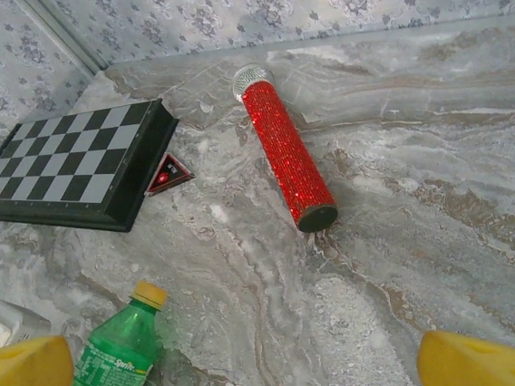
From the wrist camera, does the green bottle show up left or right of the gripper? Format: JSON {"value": "left"}
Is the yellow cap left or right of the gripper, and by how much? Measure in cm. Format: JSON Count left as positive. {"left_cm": 9}
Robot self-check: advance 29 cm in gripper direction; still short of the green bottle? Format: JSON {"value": false}
